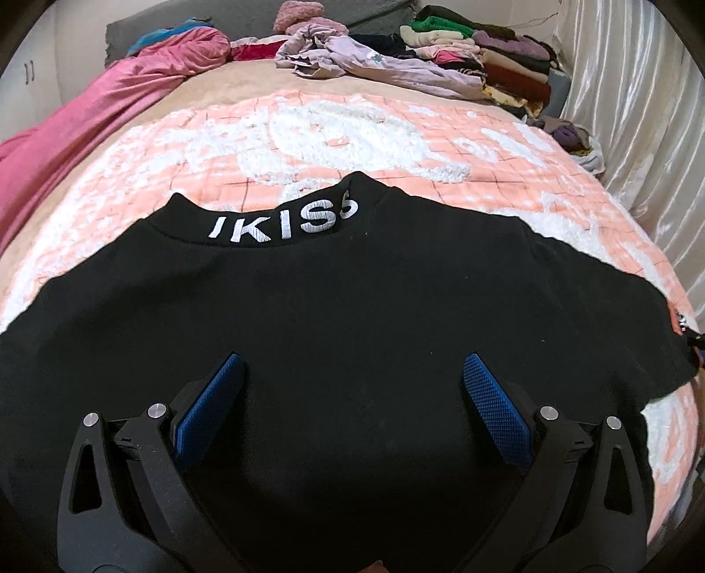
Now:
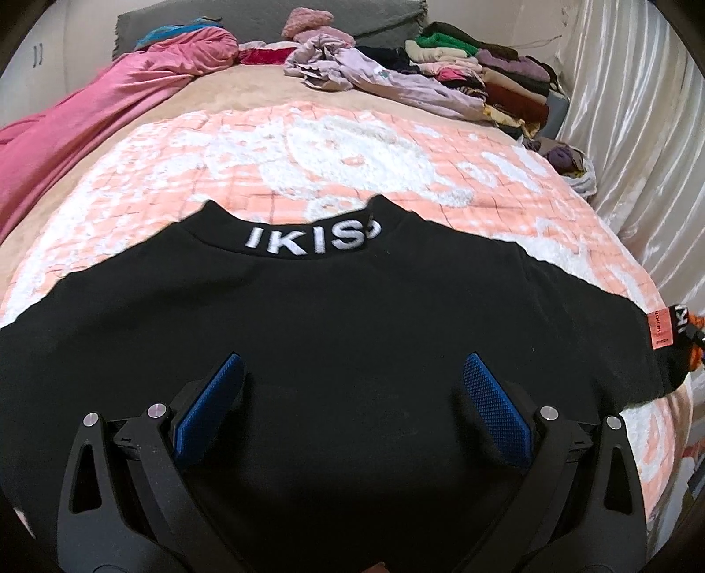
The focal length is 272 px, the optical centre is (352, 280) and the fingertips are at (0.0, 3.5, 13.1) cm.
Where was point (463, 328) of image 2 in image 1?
[456, 318]
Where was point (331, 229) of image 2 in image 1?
[299, 211]
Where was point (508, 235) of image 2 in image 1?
[510, 210]
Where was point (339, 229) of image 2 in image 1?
[307, 211]
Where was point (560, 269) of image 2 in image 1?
[570, 247]
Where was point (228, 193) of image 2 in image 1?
[203, 185]
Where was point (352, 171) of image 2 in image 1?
[335, 152]
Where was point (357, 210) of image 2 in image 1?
[327, 188]
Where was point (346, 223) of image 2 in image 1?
[314, 204]
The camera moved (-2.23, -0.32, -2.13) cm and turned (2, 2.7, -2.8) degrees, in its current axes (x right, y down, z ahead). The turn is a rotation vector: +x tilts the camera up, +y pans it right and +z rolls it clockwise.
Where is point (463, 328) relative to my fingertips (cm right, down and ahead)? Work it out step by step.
Match in image 1: (456, 318)
Lens distortion: too large to triangulate
Estimated depth ~ 15.0 cm
Right of the camera ~ 6.6 cm
Down from the camera ~ 2.8 cm
Offset = (right, down, depth) - fingertips = (6.6, 2.8, 15.0) - (0.0, 3.5, 13.1) = (6.6, -0.7, 1.9) cm
If I closed now, would that point be between the fingertips? no
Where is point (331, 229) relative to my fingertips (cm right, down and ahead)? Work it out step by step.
Match in image 1: (299, 211)
Lens distortion: small
Without the rotation = (299, 211) rotated by (-2, -2.7, 2.8) degrees = (289, 218)
Shift in x = 289 - 331 = -42 px
Pixels from centre = 289 - 352 = -63 px
Depth = (focal length * move right - pixels from centre * move ahead) / shift = (272 * (-2.23) - (-63) * (-2.13)) / (-42) = (-606.56 - 134.19) / (-42) = -740.75 / (-42) = 17.6 cm
Right of the camera = (x - centre x) * depth / focal length = (331 - 352) * 17.6 / 272 = -1.4 cm
Down from the camera = (y - centre y) * depth / focal length = (229 - 280) * 17.6 / 272 = -3.3 cm
Offset = (right, down, depth) - fingertips = (-1.4, -3.3, 17.6) - (0.0, 3.5, 13.1) = (-1.4, -6.8, 4.5) cm
If I closed now, would that point be between the fingertips? no
